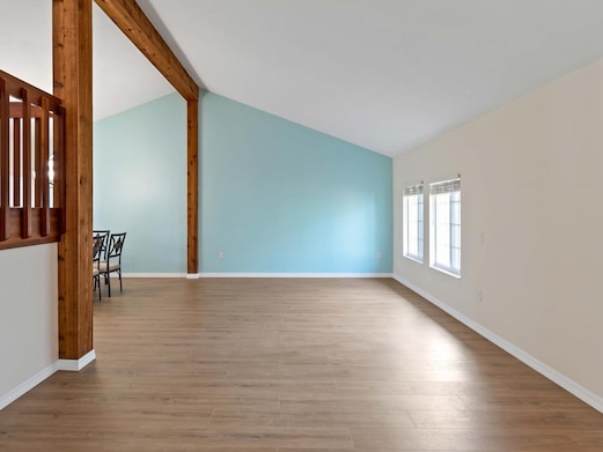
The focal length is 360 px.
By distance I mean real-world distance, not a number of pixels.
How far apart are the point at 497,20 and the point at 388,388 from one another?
2483 millimetres

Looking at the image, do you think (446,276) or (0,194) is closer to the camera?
(0,194)

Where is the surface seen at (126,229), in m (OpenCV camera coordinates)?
(-3.28, 0.06, 6.57)

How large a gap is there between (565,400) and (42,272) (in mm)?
3600

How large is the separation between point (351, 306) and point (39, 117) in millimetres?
3820

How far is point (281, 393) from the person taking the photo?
2.41 m

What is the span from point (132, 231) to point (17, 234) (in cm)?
458

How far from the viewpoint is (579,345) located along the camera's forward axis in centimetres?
248

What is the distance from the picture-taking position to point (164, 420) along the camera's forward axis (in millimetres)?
2062

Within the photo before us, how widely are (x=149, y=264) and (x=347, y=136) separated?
14.2 feet

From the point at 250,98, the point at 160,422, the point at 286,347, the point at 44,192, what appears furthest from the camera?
the point at 250,98

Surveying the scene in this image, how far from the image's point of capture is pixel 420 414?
7.26 ft

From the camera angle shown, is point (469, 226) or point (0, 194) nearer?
point (0, 194)

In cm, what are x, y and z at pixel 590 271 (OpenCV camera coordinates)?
(181, 28, 239)

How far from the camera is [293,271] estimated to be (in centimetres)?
678

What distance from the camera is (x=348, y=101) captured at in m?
4.66

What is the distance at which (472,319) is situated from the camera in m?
3.87

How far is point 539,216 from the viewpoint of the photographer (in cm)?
287

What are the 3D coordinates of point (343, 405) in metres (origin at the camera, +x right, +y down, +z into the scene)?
(0.25, 1.11, 2.28)

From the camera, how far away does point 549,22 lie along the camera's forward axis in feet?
7.11

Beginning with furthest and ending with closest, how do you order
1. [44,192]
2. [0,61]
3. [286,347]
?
[0,61], [286,347], [44,192]

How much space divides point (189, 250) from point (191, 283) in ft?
2.35

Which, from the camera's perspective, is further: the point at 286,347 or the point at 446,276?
the point at 446,276
